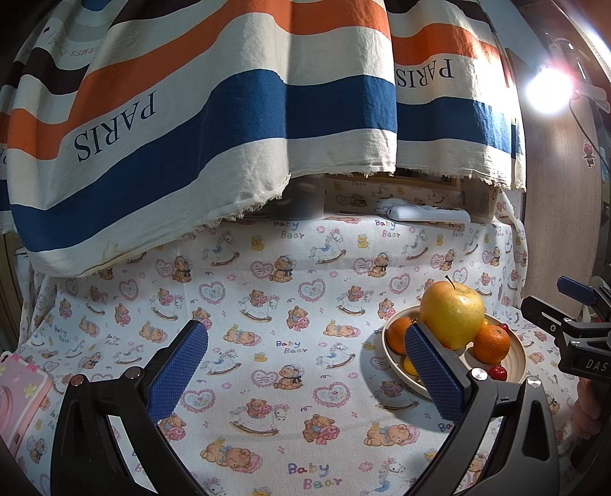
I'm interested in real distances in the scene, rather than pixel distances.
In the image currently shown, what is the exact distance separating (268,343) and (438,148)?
36.1 cm

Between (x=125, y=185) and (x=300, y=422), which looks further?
(x=125, y=185)

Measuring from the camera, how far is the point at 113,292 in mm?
258

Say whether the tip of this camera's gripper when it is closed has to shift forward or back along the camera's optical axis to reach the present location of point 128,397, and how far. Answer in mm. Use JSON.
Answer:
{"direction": "back", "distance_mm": 86}

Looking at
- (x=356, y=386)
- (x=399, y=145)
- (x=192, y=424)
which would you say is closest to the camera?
(x=192, y=424)

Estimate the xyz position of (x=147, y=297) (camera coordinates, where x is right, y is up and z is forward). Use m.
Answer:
(-0.220, -0.059, 0.273)

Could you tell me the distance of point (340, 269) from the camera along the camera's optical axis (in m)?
0.306

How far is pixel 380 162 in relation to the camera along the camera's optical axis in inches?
8.66

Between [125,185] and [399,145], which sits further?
[399,145]

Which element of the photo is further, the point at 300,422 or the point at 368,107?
the point at 368,107

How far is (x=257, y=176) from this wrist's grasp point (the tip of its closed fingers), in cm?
10.5

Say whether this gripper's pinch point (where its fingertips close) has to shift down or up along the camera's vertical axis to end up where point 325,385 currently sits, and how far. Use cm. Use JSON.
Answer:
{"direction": "down", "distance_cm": 9.8}

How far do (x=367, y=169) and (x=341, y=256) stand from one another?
118 millimetres

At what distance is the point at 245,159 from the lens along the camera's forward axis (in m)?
0.159

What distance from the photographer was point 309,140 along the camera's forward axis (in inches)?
9.34

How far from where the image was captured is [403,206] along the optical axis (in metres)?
0.305

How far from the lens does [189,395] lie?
0.183 meters

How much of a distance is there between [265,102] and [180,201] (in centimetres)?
11.9

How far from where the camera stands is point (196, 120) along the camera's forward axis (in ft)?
0.577

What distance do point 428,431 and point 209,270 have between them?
29.9 cm

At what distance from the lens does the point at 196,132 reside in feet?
0.583

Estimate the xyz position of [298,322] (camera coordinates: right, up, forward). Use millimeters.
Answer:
(-7, -91, 308)

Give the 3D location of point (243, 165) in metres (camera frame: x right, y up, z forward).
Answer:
(-0.044, 0.066, 0.159)

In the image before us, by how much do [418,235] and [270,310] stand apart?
0.761 feet

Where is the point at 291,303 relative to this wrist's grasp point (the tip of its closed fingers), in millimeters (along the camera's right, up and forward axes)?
(-16, -31, 179)

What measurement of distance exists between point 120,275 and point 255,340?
0.714ft

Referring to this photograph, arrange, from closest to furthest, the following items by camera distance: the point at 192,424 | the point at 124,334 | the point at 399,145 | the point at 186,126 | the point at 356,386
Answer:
the point at 192,424, the point at 186,126, the point at 356,386, the point at 124,334, the point at 399,145
